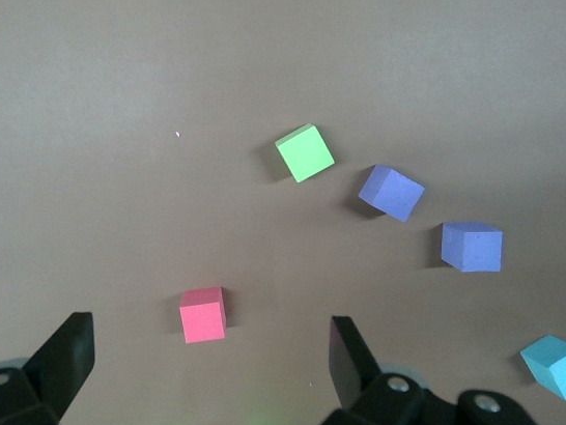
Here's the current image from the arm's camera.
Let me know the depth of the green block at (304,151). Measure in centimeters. 56.4 cm
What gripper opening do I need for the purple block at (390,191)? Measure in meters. 0.076 m
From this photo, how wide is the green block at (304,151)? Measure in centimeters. 5.9 cm
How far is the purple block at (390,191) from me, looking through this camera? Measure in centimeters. 57.5 cm
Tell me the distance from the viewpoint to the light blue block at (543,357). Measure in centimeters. 65.1 cm
